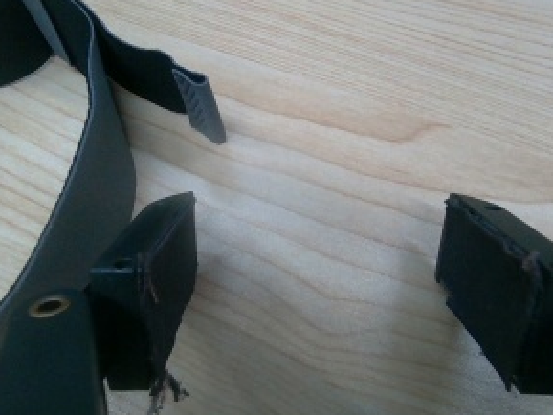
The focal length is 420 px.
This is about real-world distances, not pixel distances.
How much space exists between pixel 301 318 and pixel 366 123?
66mm

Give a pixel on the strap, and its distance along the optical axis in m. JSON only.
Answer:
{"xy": [92, 121], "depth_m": 0.094}

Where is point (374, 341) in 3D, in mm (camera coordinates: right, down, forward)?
(24, 32, 101)

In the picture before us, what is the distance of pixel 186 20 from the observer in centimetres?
15.8

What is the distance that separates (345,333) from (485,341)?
0.03m

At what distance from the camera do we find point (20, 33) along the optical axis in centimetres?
13.2

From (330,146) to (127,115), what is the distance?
0.07m

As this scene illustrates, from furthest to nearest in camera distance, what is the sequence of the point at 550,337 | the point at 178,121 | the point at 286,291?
the point at 178,121 > the point at 286,291 > the point at 550,337

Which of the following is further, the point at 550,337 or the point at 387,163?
the point at 387,163

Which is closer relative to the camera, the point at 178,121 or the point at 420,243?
the point at 420,243

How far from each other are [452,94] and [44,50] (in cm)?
14.0

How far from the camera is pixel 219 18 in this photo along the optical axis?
0.16 metres

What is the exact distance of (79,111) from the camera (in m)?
0.14

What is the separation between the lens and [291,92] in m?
0.14

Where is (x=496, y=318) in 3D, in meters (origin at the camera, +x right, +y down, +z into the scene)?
(0.039, 0.020, 0.073)

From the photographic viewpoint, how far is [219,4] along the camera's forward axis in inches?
6.40

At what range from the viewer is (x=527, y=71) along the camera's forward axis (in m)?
0.14

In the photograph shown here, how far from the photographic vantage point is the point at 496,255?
0.239 feet
